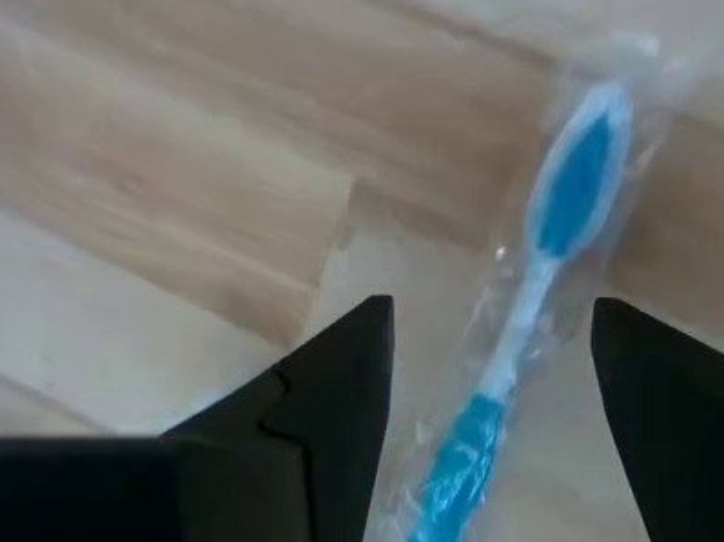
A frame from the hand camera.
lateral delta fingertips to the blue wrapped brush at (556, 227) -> 0.010 m right.
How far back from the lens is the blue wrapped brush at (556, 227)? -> 0.103 m.
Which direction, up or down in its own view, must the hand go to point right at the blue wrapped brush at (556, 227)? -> Up.
